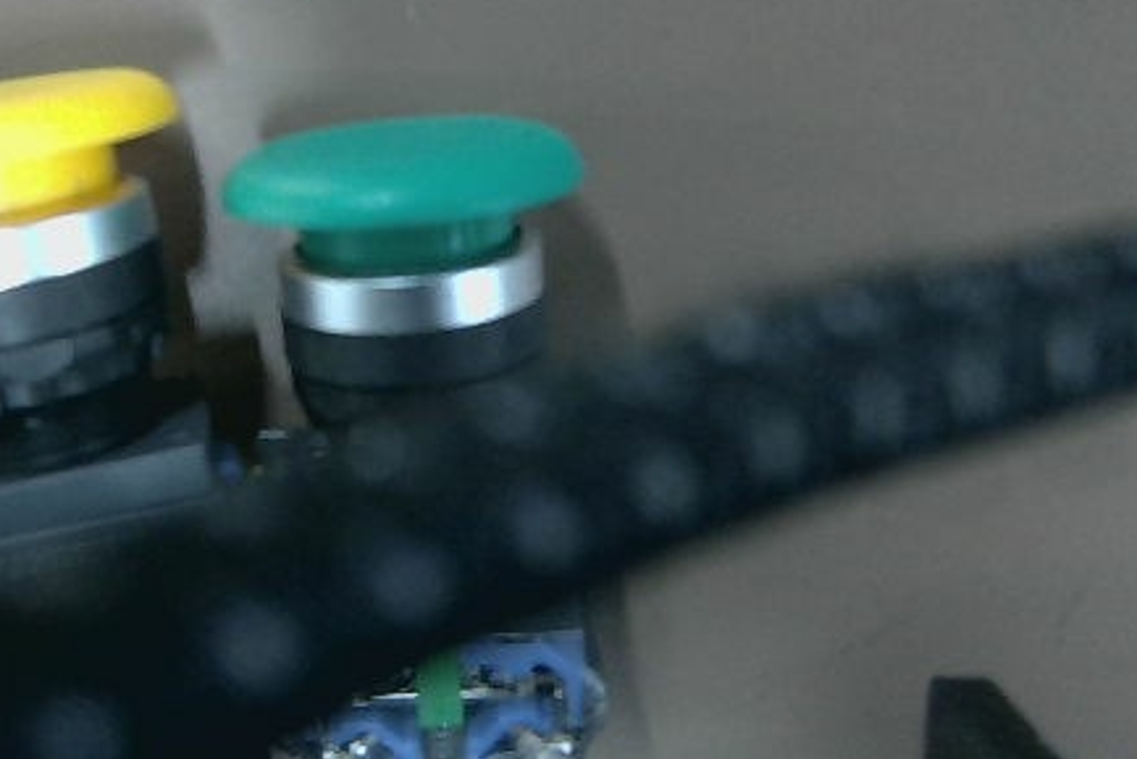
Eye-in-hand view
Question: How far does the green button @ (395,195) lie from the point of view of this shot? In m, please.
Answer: 0.125 m

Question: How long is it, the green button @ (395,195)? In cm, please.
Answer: 3.8 cm

